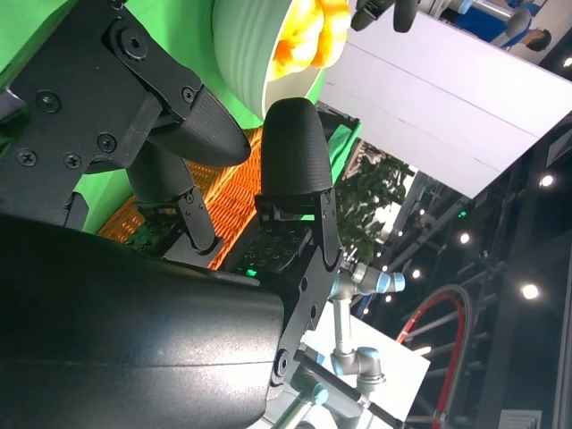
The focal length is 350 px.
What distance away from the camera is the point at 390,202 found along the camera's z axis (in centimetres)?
458.8

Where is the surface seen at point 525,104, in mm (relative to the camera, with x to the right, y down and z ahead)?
(1461, -682, 2132)

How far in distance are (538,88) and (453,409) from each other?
3.09m

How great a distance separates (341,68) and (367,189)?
2.01m

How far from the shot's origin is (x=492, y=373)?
10.822ft

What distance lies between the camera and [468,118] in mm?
2378

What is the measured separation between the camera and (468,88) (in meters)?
2.25

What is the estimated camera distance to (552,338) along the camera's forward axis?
117.92 inches

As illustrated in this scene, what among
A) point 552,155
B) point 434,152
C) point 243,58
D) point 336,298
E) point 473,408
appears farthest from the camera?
point 552,155

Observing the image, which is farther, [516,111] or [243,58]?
[516,111]

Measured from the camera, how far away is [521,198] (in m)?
4.46

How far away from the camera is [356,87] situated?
2665 mm

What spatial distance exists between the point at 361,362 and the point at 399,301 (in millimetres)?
3653

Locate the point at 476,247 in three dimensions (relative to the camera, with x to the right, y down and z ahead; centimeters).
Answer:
(268.4, 48.1, 497.6)

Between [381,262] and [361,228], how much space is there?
4.439 feet

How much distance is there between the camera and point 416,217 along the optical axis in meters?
5.75

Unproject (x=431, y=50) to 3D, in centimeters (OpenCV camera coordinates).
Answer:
(90.9, -105.8, 222.7)

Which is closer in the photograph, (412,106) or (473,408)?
(412,106)

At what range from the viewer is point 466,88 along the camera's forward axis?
2.27m

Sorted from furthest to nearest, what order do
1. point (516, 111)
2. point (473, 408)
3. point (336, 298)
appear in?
point (473, 408) > point (516, 111) > point (336, 298)

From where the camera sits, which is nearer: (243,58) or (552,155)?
(243,58)

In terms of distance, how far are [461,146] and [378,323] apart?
318.7 centimetres

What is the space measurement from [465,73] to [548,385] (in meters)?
2.56
